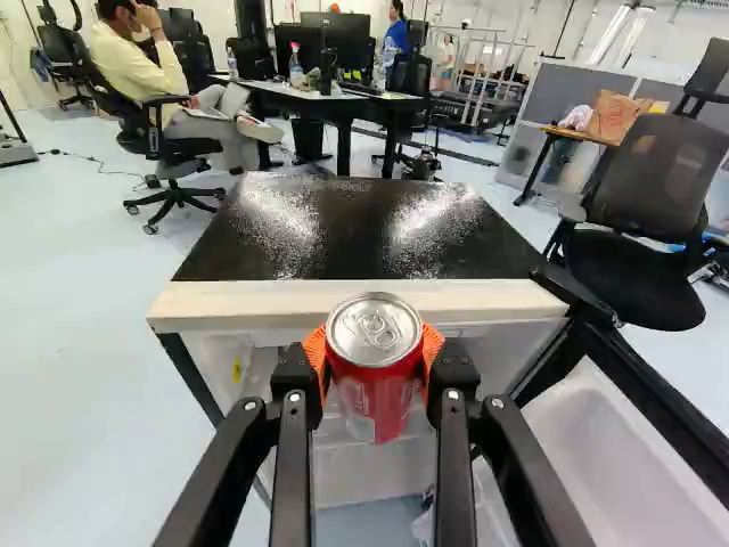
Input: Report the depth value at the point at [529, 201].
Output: 2.89 m
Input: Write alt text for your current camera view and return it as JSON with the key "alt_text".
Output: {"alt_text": "A robot gripper holds a red can with a silver top near a black-topped table in a room with office chairs and people."}
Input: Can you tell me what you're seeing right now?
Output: I'm holding a red and silver can in my gripper in front of a black-topped table, in a bright workspace with office chairs, desks and a couple of people in the background.
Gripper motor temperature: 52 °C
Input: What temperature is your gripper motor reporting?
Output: My gripper motor is reporting 52 °C.
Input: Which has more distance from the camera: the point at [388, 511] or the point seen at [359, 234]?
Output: the point at [388, 511]
